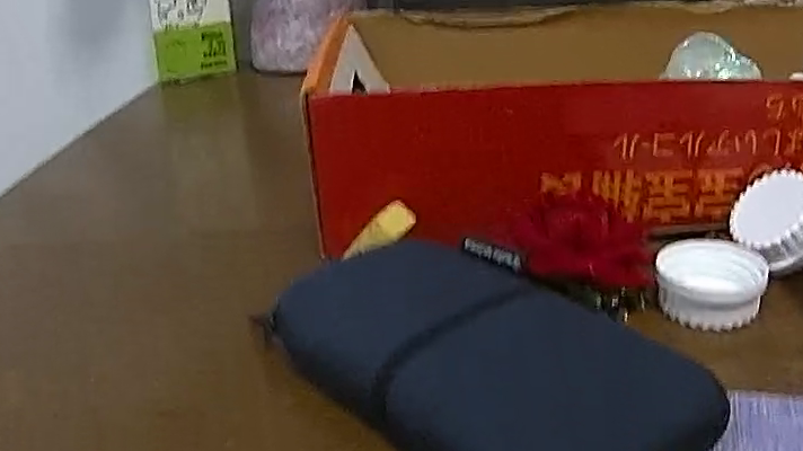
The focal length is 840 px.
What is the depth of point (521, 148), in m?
0.319
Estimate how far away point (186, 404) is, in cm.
25.9
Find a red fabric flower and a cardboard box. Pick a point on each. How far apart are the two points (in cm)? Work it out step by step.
Red fabric flower: pixel (570, 239), depth ≈ 28.9 cm
Cardboard box: pixel (464, 117), depth ≈ 31.3 cm
Difference in the image plane ≈ 5.9 cm
Depth difference = 31.3 − 28.9 = 2.4 cm
Distance = √(difference in the image plane² + depth difference²) = √(5.9² + 2.4²) = 6.4 cm
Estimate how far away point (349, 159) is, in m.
0.320
